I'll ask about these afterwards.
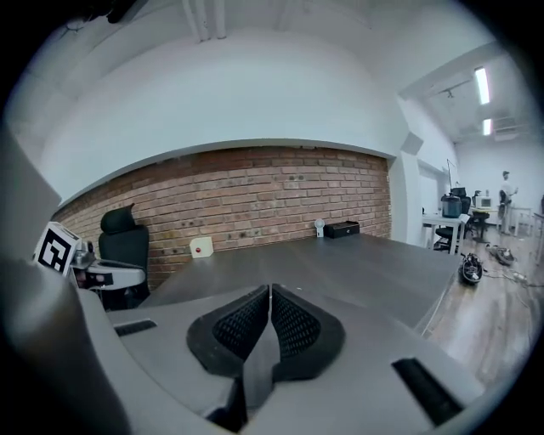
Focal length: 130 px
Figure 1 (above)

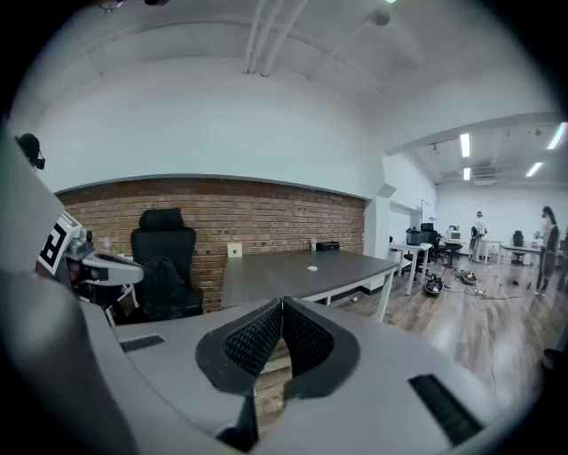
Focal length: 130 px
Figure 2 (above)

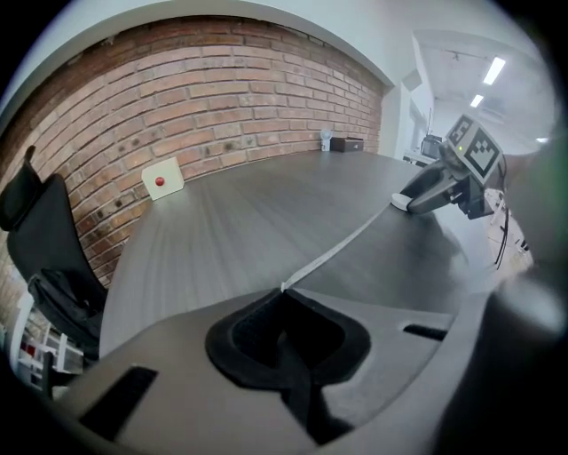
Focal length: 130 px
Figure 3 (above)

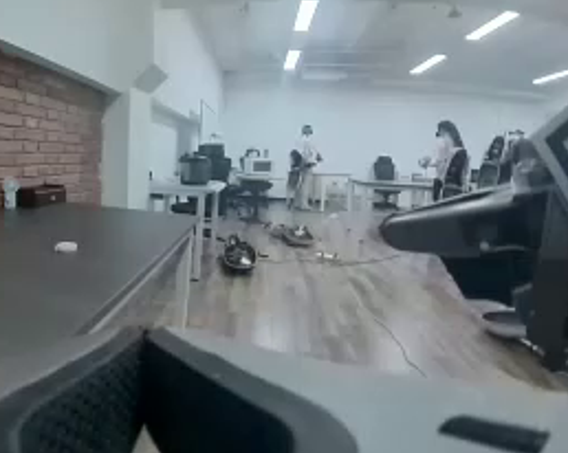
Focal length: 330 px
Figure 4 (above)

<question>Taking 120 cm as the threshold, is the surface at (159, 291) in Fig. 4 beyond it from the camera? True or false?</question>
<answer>true</answer>
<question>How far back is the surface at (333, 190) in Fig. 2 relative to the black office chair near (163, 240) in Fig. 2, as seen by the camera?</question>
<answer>~68.0 cm</answer>
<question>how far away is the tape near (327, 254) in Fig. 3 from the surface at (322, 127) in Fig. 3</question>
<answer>~84.7 cm</answer>
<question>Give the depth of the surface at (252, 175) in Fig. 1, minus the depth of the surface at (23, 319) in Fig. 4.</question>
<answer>46.3 cm</answer>
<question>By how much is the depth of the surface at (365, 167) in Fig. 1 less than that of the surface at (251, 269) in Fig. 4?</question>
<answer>206.3 cm</answer>
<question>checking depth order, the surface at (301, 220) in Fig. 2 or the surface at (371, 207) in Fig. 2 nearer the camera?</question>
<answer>the surface at (301, 220) in Fig. 2</answer>
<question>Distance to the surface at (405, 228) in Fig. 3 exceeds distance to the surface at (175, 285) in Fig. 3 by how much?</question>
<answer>~4.4 cm</answer>
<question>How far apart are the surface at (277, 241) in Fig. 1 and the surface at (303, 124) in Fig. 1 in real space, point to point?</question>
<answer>~83.2 cm</answer>
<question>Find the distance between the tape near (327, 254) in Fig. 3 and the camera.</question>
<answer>~14.2 cm</answer>
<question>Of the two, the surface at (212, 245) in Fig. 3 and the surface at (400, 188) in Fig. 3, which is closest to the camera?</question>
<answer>the surface at (212, 245) in Fig. 3</answer>
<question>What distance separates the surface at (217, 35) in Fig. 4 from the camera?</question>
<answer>~473.4 cm</answer>
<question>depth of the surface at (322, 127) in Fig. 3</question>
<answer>~68.6 cm</answer>
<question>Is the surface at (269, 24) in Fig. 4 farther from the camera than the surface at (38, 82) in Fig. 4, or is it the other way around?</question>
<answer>the surface at (269, 24) in Fig. 4</answer>
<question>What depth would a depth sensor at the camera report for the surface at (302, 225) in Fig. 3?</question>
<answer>~18.5 cm</answer>
